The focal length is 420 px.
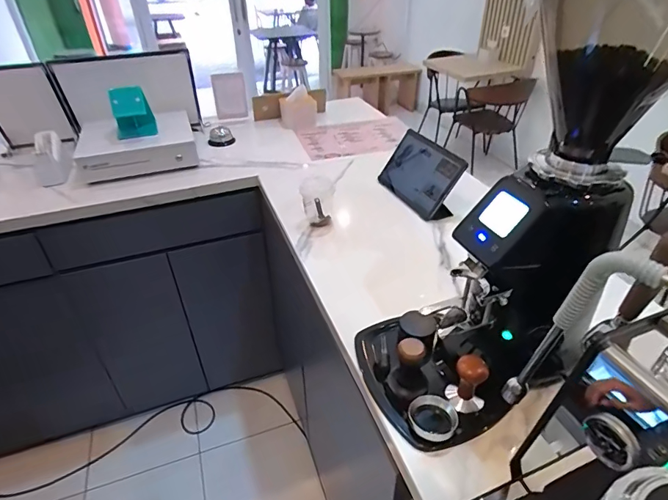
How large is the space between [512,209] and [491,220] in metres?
0.03

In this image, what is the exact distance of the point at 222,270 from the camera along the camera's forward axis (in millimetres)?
1445

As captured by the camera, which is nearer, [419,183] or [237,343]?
[419,183]

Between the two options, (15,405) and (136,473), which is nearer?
(15,405)

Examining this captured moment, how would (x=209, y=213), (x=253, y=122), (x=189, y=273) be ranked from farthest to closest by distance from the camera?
(x=253, y=122) → (x=189, y=273) → (x=209, y=213)

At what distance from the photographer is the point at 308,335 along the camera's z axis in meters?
1.72

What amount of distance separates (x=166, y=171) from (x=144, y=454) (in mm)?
1024

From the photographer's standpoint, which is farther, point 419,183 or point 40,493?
point 40,493

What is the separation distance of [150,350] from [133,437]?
0.37 meters

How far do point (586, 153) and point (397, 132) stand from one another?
1.04 meters

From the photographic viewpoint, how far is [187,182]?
1202mm

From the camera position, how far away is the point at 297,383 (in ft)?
5.73

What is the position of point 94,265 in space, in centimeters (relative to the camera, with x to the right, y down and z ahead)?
(-69.4, 4.6, 121.5)

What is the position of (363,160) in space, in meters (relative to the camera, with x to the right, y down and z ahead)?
(0.092, -0.277, 1.294)

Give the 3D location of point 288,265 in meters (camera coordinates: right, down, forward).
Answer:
(-0.168, 0.055, 1.537)

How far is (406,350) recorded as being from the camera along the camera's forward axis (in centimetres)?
61.2

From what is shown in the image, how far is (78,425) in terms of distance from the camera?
4.948ft

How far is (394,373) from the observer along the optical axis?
0.67 metres

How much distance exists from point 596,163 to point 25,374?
154.0 cm

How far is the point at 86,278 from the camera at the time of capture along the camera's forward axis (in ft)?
4.03

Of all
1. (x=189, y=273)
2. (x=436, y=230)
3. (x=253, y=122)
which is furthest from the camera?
(x=253, y=122)

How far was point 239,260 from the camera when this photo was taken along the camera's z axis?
144.9 cm

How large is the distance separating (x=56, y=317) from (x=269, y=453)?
94.5cm
